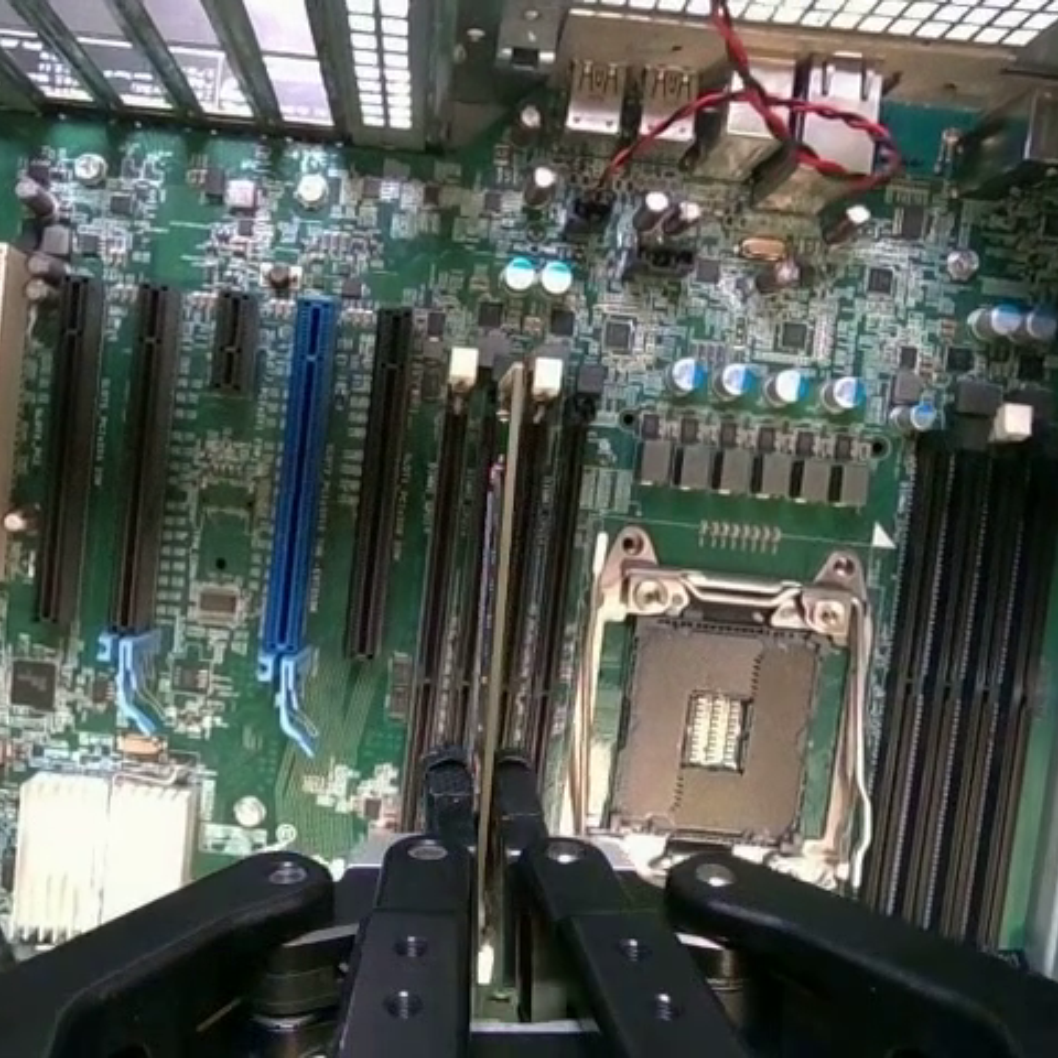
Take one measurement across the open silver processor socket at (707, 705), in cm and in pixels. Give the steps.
Physical size ≈ 7.7 cm
Edge pixels: (576, 690), (865, 724)
Size in the image = √((865 − 576)² + (724 − 690)²) = 291 px
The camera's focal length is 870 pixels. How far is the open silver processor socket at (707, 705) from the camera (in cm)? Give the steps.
Distance from the camera = focal length × physical size / size in the image = 870 × 7.7 / 291 = 23.0 cm
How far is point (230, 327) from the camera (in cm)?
21.7
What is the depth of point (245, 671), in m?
0.231
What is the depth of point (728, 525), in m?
0.227
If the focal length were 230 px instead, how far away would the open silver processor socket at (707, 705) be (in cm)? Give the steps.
Distance from the camera = focal length × physical size / size in the image = 230 × 7.7 / 291 = 6.1 cm
